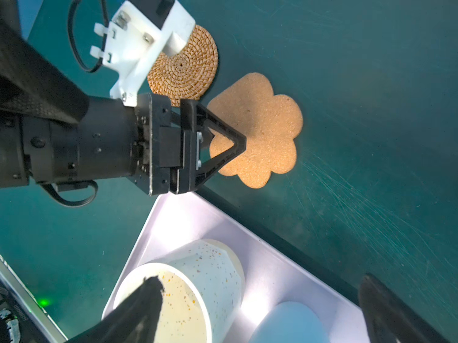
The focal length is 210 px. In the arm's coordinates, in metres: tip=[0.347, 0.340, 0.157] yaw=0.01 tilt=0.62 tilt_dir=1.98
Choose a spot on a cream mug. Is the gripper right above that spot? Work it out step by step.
Cream mug: at (202, 279)
Going straight down, the gripper lands at: (287, 230)
Offset right in the picture ≈ -0.058 m
Offset up in the picture ≈ -0.023 m
Picture right, in the arm's axes = (cos(yaw), sin(yaw)) = (cos(0.01), sin(0.01)) = (1.000, 0.010)
Picture up, in the arm's axes = (-sin(yaw), cos(yaw)) = (-0.010, 1.000)
Move = offset right · picture right + offset up · picture up = -0.058 · (1.000, 0.010) + (-0.023) · (-0.010, 1.000) = (-0.058, -0.024) m
New position = tip + move = (0.347, 0.340) + (-0.058, -0.024) = (0.289, 0.316) m
Distance to move = √((-0.058)² + (-0.024)²) = 0.063 m
Lined up (within 0.02 m)? 0.063 ≥ 0.02, so no
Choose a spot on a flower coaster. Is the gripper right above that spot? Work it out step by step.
Flower coaster: at (262, 127)
Going straight down, the gripper lands at: (287, 230)
Offset right in the picture ≈ -0.026 m
Offset up in the picture ≈ 0.111 m
Picture right, in the arm's axes = (cos(yaw), sin(yaw)) = (cos(0.01), sin(0.01)) = (1.000, 0.010)
Picture up, in the arm's axes = (-sin(yaw), cos(yaw)) = (-0.010, 1.000)
Move = offset right · picture right + offset up · picture up = -0.026 · (1.000, 0.010) + 0.111 · (-0.010, 1.000) = (-0.027, 0.111) m
New position = tip + move = (0.347, 0.340) + (-0.027, 0.111) = (0.320, 0.451) m
Distance to move = √((-0.027)² + 0.111²) = 0.114 m
Lined up (within 0.02 m)? 0.114 ≥ 0.02, so no
